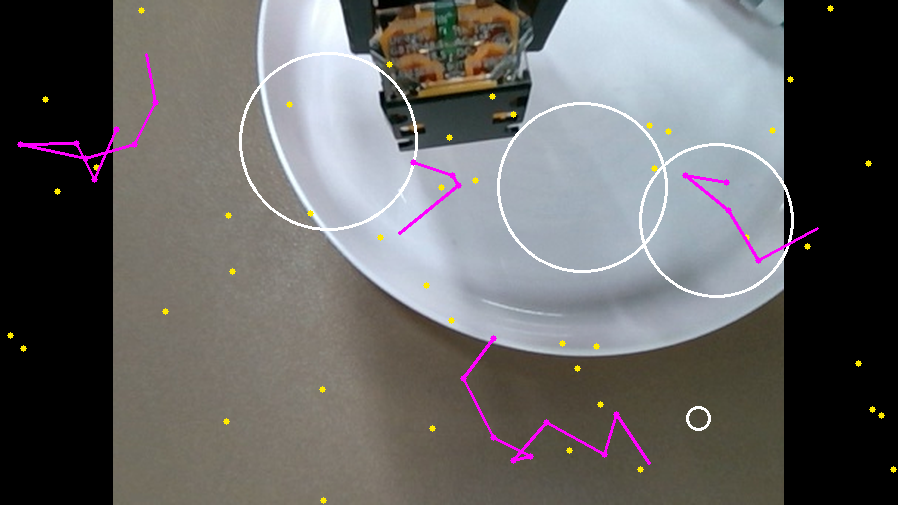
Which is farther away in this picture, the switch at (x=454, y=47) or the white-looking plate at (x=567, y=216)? The white-looking plate
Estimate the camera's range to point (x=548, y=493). 16.9 centimeters
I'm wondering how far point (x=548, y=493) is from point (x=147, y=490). 11.7 centimeters
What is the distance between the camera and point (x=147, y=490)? 16.4 centimeters
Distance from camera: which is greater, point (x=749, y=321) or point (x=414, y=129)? Point (x=749, y=321)
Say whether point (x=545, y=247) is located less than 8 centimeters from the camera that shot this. No
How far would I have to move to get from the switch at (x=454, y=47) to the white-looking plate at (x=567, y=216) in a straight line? 6.7 centimeters
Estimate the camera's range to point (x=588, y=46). 18.7 centimeters
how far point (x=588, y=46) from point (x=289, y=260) 11.8 centimeters
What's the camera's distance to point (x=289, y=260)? 17.5 centimeters
